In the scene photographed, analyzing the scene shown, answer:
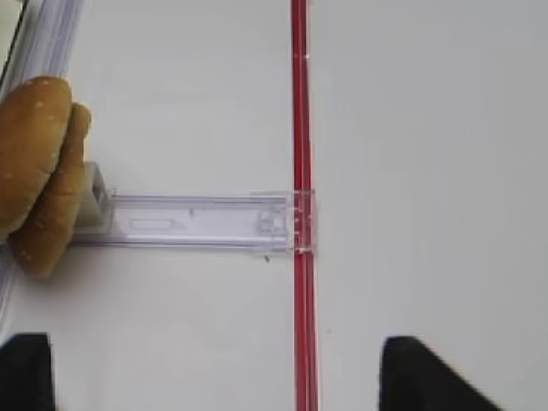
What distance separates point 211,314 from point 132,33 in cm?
21.1

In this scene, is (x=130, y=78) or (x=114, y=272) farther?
(x=130, y=78)

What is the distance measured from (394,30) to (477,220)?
147 mm

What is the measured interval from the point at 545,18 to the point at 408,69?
0.328 feet

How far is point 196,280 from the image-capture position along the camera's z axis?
0.378 metres

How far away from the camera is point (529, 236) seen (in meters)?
0.392

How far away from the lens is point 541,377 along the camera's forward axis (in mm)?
353

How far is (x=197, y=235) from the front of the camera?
1.282 ft

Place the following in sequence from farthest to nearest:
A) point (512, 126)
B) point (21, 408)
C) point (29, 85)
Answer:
point (512, 126), point (29, 85), point (21, 408)

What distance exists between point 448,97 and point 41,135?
0.244 metres

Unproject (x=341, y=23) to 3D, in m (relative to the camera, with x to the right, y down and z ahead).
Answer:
(0.044, -0.119, 0.480)

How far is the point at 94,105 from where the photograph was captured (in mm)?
444

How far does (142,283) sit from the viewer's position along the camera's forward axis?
1.236 ft

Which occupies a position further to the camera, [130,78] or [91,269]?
[130,78]

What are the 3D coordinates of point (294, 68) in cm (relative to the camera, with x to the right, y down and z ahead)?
(1.3, -8.6, 45.7)

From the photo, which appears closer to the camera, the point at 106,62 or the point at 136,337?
the point at 136,337

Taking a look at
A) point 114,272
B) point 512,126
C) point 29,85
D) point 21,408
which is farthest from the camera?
point 512,126

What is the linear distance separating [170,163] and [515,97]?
20.7 cm

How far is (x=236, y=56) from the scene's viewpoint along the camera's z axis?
465mm

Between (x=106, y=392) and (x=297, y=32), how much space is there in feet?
0.845

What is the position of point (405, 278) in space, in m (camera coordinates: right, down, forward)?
(0.066, 0.037, 0.377)

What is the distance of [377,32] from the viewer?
47.5 cm

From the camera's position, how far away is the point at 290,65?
1.506 ft
